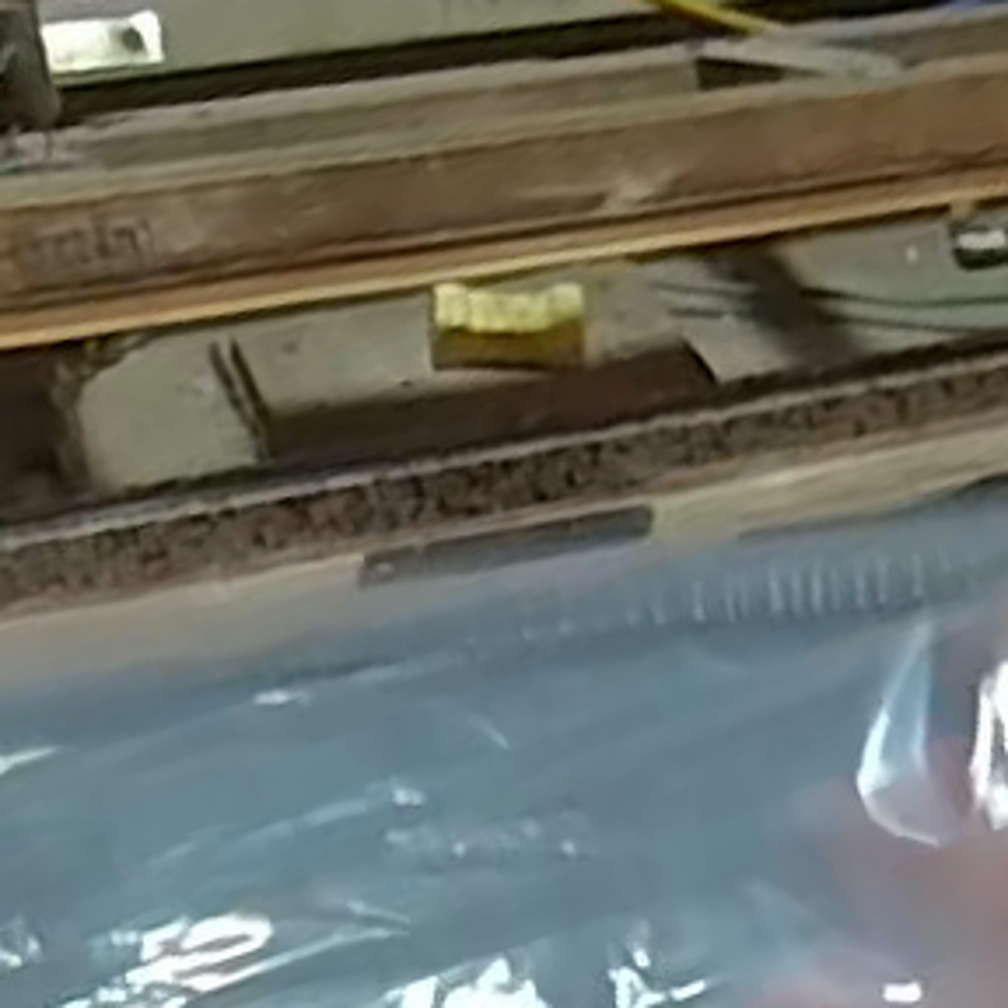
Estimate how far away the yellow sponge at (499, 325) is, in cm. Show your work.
Edge pixels: (429, 327), (590, 322)
True size ≈ 5.2 cm
Size in the image = sqrt((590 - 429)^2 + (327 - 322)^2) = 161 px
Focal length ≈ 1970 px
Distance = focal length * true size / size in the image = 1970 * 5.2 / 161 = 63.6 cm
